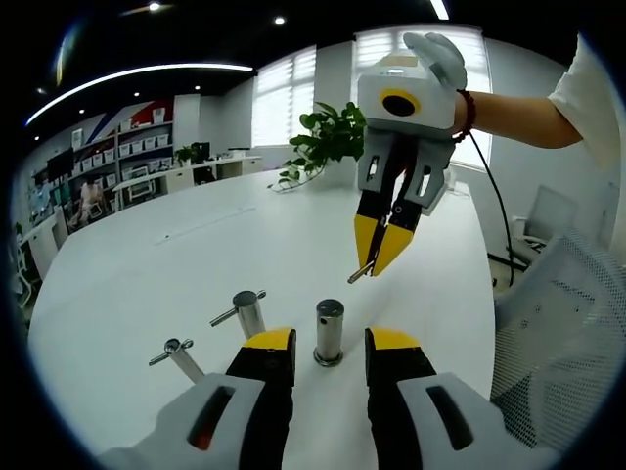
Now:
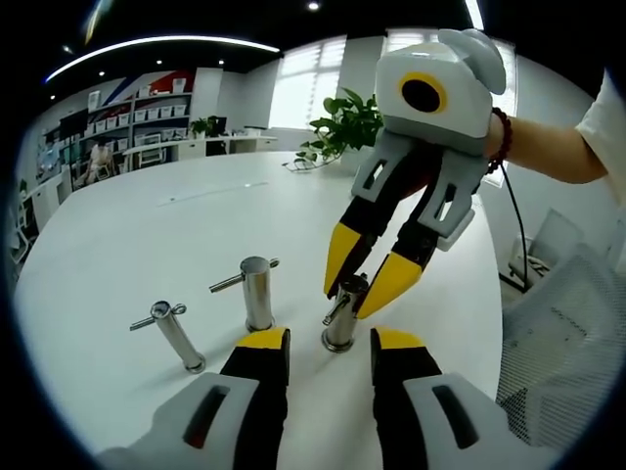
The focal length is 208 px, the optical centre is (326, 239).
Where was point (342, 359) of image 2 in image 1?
[335, 373]
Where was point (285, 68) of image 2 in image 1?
[260, 85]
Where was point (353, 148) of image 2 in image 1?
[334, 160]
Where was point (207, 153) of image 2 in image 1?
[195, 180]
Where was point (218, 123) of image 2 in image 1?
[202, 149]
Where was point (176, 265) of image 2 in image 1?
[180, 302]
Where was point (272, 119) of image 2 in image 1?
[254, 139]
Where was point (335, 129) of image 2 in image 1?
[314, 144]
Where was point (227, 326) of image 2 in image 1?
[232, 352]
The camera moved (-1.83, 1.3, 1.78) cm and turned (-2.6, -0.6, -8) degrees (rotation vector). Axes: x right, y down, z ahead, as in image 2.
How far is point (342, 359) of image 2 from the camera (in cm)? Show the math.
Match in image 1: (335, 373)
Lens distortion: too large to triangulate
Depth ≈ 14.1 cm
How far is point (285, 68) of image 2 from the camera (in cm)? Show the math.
Match in image 1: (260, 85)
Lens distortion: too large to triangulate
Depth ≈ 301.5 cm
